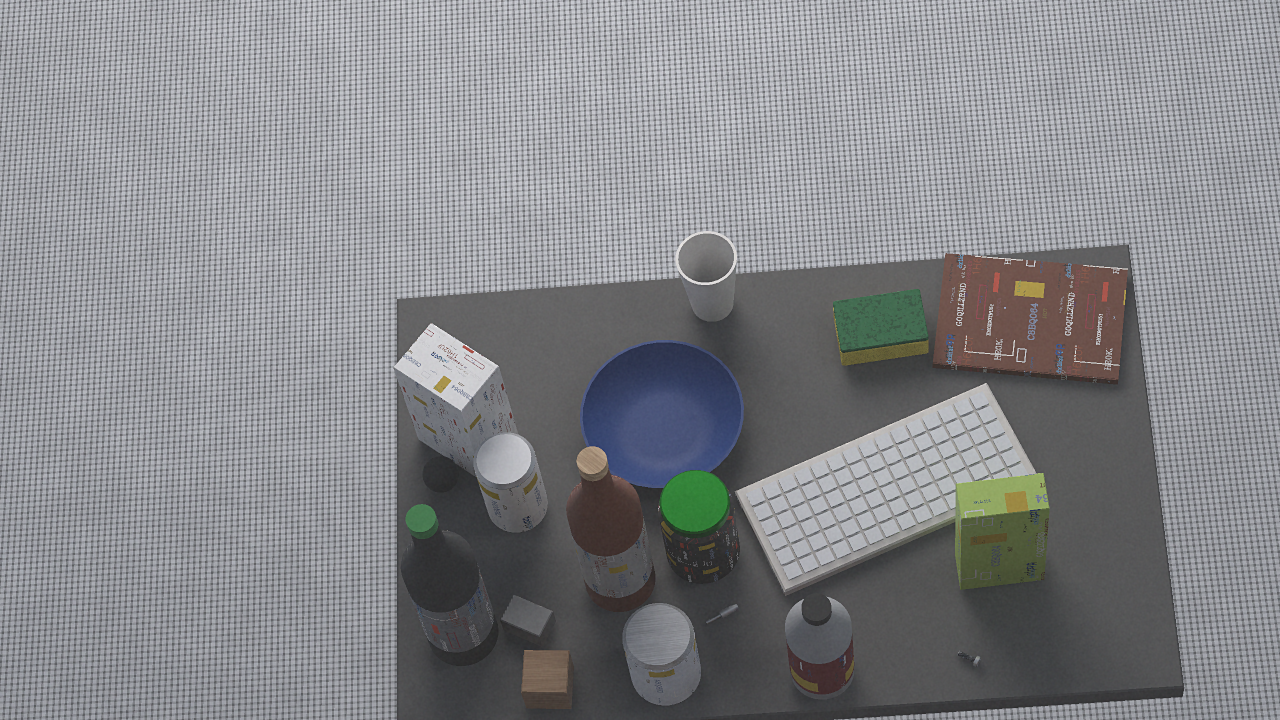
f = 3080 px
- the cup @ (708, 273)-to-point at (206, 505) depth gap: 0.70m
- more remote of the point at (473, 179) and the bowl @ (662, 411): The point at (473, 179)
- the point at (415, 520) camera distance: 3.01m
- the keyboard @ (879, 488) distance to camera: 3.30m
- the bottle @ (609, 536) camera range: 3.11m
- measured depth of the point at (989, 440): 3.31m
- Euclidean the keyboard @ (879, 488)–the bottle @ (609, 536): 0.35m
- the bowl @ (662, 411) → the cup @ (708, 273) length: 0.17m
